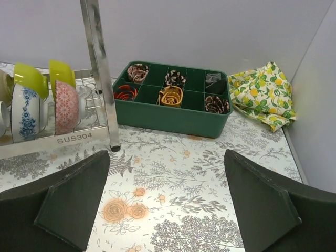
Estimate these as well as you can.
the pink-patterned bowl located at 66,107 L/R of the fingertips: left
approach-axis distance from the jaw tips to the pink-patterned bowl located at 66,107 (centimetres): 21
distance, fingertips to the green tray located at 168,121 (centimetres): 36
